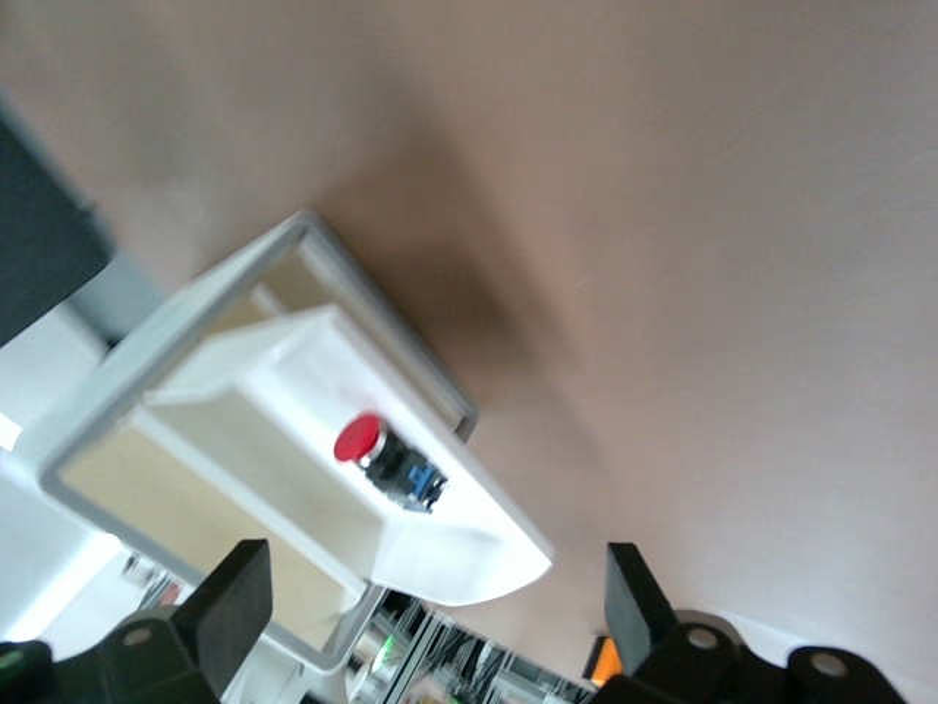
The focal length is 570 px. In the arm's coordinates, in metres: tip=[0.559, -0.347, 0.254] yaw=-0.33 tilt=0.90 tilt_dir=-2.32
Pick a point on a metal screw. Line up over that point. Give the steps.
Metal screw: at (825, 663)
Going straight down, the gripper lands at: (662, 142)
Offset right in the picture ≈ 0.079 m
Offset up in the picture ≈ 0.059 m (measured in the arm's xy plane; from this camera angle, the point appears below the landing spot)
Picture right, in the arm's axes = (cos(yaw), sin(yaw)) = (cos(-0.33), sin(-0.33)) = (0.946, -0.324)
Picture up, in the arm's axes = (-sin(yaw), cos(yaw)) = (0.324, 0.946)
Move = offset right * picture right + offset up * picture up = 0.079 * (0.946, -0.324) + 0.059 * (0.324, 0.946) = (0.094, 0.030) m
Goal = tip + move = (0.559, -0.347) + (0.094, 0.030) = (0.653, -0.317) m
Distance to move = sqrt(0.094^2 + 0.030^2) = 0.099 m
Already lined up (within 0.02 m)? 0.099 >= 0.02, so no
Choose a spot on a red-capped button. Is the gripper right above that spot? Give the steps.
Red-capped button: at (359, 436)
Going straight down, the gripper lands at: (662, 142)
Offset right in the picture ≈ -0.133 m
Offset up in the picture ≈ -0.177 m
Picture right, in the arm's axes = (cos(yaw), sin(yaw)) = (cos(-0.33), sin(-0.33)) = (0.946, -0.324)
Picture up, in the arm's axes = (-sin(yaw), cos(yaw)) = (0.324, 0.946)
Move = offset right * picture right + offset up * picture up = -0.133 * (0.946, -0.324) + (-0.177) * (0.324, 0.946) = (-0.183, -0.124) m
Goal = tip + move = (0.559, -0.347) + (-0.183, -0.124) = (0.376, -0.471) m
Distance to move = sqrt((-0.183)^2 + (-0.124)^2) = 0.221 m
Lined up (within 0.02 m)? 0.221 >= 0.02, so no
